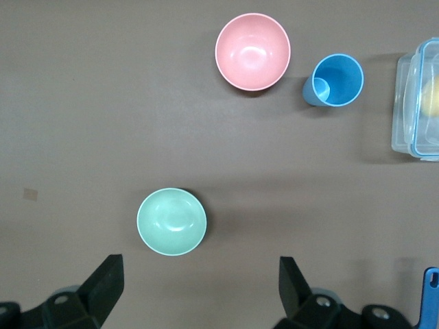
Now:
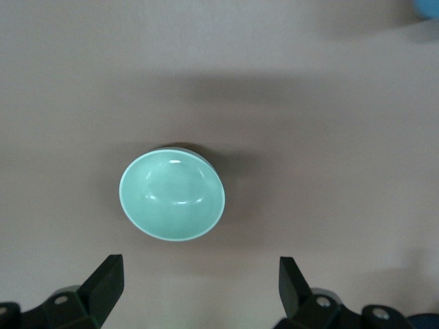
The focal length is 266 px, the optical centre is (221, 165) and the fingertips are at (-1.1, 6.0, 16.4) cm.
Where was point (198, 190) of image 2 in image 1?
[190, 220]
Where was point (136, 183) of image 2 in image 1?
[149, 214]
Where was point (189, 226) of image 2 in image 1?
[183, 245]
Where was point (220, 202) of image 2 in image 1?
[203, 227]
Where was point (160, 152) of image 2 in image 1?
[166, 190]
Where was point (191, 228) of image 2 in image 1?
[184, 246]
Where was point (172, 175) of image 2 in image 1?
[173, 209]
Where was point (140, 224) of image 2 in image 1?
[150, 244]
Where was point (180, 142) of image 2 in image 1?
[180, 187]
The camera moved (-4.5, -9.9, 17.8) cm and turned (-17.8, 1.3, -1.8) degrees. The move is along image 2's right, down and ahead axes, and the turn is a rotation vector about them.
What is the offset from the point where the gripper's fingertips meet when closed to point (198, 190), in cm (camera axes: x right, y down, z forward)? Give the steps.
Match in image 1: (190, 220)
Lens distortion: small
With the camera's turn undone = (190, 220) rotated by (17.8, -1.3, 1.8) degrees = (184, 135)
Parallax in y = 135 - 190 = -55 px
Pixels from centre = 135 - 165 = -30 px
Depth = (focal length * move down - pixels from centre * move ahead) / parallax = (266 * (-9.9) - (-30) * 17.8) / (-55) = (-2633.4 - (-534)) / (-55) = -2099.4 / (-55) = 38.2 cm
Right of the camera = (x - centre x) * depth / focal length = (198 - 221) * 38.2 / 266 = -3.3 cm
Down from the camera = (y - centre y) * depth / focal length = (190 - 165) * 38.2 / 266 = 3.6 cm
Offset = (right, down, depth) - fingertips = (-3.3, 3.6, 38.2) - (-1.1, 6.0, 16.4) = (-2.2, -2.4, 21.8) cm
If I closed now, would that point be between the fingertips? no
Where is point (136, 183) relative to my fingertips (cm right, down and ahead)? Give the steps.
Match in image 1: (149, 214)
Lens distortion: small
With the camera's turn undone = (149, 214) rotated by (17.8, -1.3, 1.8) degrees = (143, 128)
Parallax in y = 128 - 183 = -55 px
Pixels from centre = 128 - 165 = -37 px
Depth = (focal length * move down - pixels from centre * move ahead) / parallax = (266 * (-9.9) - (-37) * 17.8) / (-55) = (-2633.4 - (-658.6)) / (-55) = -1974.8 / (-55) = 35.9 cm
Right of the camera = (x - centre x) * depth / focal length = (136 - 221) * 35.9 / 266 = -11.5 cm
Down from the camera = (y - centre y) * depth / focal length = (183 - 165) * 35.9 / 266 = 2.4 cm
Offset = (right, down, depth) - fingertips = (-11.5, 2.4, 35.9) - (-1.1, 6.0, 16.4) = (-10.4, -3.6, 19.5) cm
If I closed now, would that point be between the fingertips? no
